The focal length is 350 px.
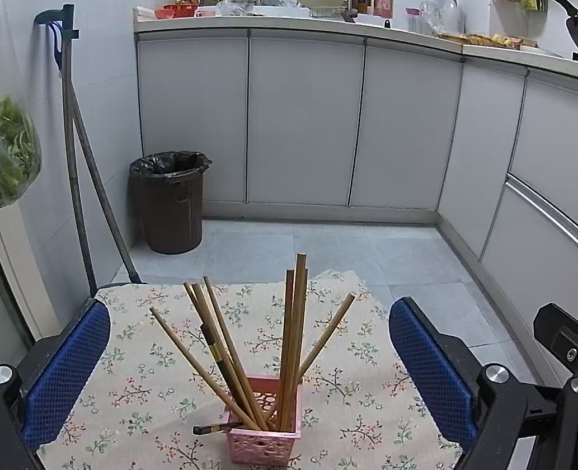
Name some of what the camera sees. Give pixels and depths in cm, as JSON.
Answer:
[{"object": "small pink perforated holder", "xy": [263, 436], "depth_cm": 29.2}, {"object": "brown bin", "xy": [169, 199], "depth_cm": 104.4}]

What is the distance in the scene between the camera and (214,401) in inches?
16.32

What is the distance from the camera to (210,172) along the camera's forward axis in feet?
4.17

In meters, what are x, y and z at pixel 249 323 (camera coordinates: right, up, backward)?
(-0.061, -0.144, -0.547)

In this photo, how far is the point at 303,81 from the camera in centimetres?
111.4

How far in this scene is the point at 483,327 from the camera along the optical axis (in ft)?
3.05

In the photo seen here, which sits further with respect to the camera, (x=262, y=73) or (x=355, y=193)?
(x=355, y=193)

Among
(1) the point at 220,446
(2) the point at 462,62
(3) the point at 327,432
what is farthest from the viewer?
(2) the point at 462,62

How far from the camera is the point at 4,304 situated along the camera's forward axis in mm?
365

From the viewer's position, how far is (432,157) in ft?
4.21

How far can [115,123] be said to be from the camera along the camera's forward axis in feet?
3.09

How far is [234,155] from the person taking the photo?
1240 millimetres

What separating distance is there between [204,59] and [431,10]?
116.5 centimetres

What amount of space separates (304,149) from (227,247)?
1.493ft

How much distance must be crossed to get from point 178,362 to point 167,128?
0.96m

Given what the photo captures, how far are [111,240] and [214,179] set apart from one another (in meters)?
0.47

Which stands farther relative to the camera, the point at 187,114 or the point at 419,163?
the point at 419,163

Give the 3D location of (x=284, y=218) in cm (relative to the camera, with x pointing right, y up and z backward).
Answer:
(-1.8, 6.7, -139.5)
